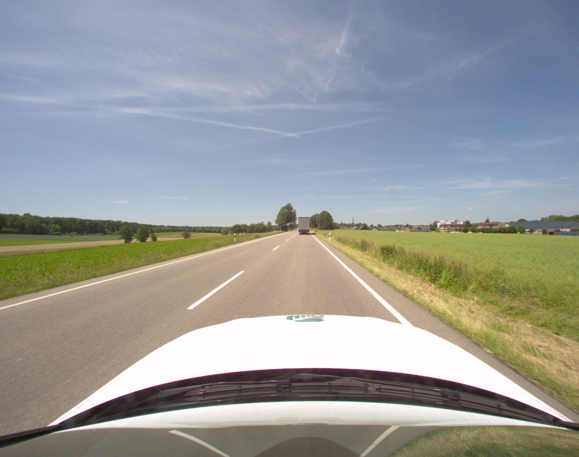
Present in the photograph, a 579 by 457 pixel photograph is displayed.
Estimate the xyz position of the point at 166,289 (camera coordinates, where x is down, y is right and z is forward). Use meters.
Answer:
(1.54, -3.12, 6.15)

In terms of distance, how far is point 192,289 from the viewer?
6.12 meters

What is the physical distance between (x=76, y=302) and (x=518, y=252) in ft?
59.7

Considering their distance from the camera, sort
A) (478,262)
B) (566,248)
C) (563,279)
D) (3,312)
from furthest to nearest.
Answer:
(566,248) → (478,262) → (563,279) → (3,312)

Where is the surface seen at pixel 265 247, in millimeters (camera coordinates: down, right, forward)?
(1522, -1900, 19261)

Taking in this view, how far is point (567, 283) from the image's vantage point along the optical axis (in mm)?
5719

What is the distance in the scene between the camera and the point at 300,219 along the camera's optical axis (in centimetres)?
5196

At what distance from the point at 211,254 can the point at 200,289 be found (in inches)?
342

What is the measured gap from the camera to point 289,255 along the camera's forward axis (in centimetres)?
1319

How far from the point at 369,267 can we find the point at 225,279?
4977 mm

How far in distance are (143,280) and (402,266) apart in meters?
9.70

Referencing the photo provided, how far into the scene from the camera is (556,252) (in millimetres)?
12095

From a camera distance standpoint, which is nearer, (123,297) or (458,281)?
(123,297)

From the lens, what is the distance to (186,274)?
8.20 metres

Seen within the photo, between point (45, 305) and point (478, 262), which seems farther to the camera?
point (478, 262)

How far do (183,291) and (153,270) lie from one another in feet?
13.1

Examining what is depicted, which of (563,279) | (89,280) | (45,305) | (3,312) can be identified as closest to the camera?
(3,312)

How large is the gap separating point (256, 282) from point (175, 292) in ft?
6.63

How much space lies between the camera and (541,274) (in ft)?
21.5

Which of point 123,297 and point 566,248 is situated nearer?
point 123,297

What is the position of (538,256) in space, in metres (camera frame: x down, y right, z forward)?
(1.36, 12.05, 10.60)

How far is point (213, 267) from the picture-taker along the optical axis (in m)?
9.51

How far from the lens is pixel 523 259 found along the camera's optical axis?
9707 millimetres
